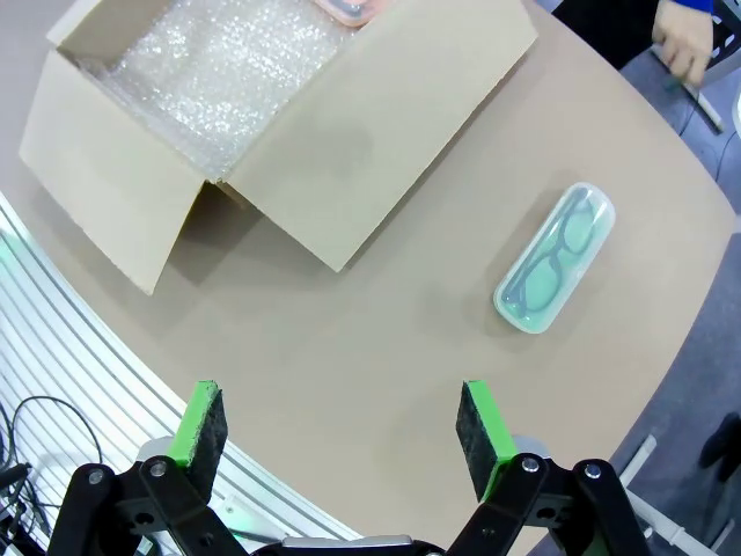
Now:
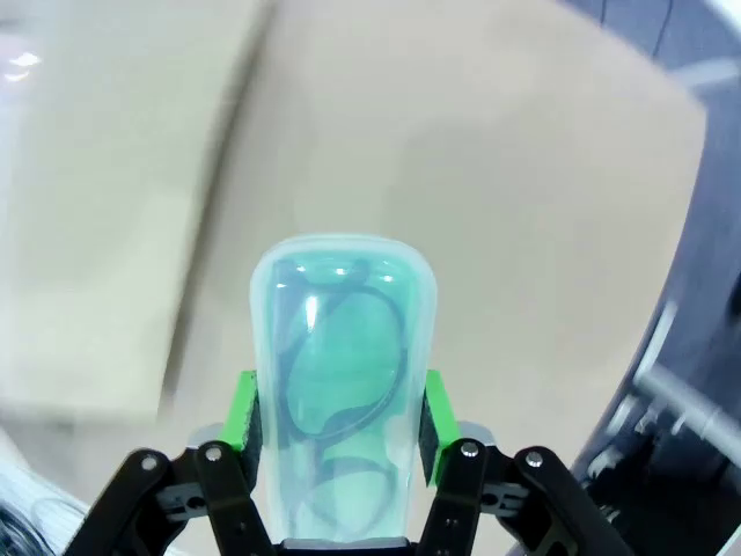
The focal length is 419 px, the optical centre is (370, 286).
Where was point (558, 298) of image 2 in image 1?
[638, 291]
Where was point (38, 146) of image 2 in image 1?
[399, 27]
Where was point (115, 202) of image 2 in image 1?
[421, 93]
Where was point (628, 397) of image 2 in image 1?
hidden
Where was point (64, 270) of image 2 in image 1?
[367, 109]
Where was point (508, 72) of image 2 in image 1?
[635, 144]
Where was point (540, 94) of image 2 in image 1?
[648, 162]
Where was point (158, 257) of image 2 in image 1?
[422, 145]
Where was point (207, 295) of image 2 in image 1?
[424, 196]
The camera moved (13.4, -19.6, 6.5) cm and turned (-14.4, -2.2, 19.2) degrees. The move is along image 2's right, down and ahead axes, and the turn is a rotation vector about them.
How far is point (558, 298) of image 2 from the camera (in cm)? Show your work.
In image 1: (638, 291)
Lens distortion: too large to triangulate
Depth ≈ 29.5 cm
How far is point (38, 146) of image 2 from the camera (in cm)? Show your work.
In image 1: (399, 27)
Lens distortion: too large to triangulate
Depth ≈ 17.0 cm
